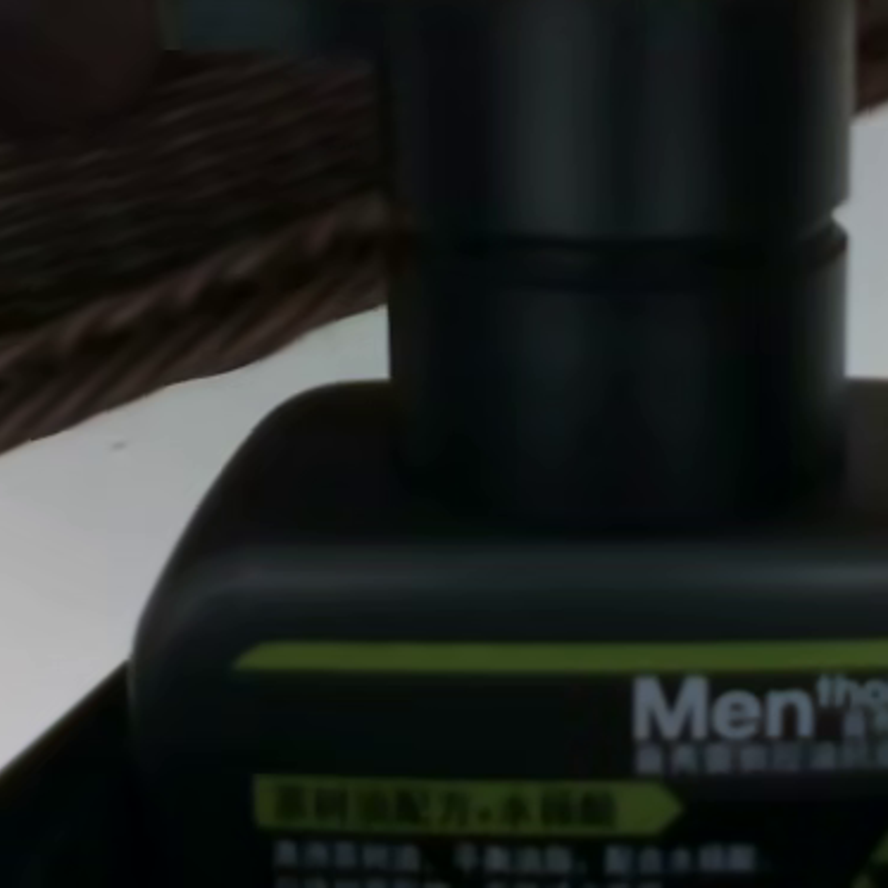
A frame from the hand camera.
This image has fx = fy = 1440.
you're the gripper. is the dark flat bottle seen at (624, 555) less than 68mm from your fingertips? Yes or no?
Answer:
yes
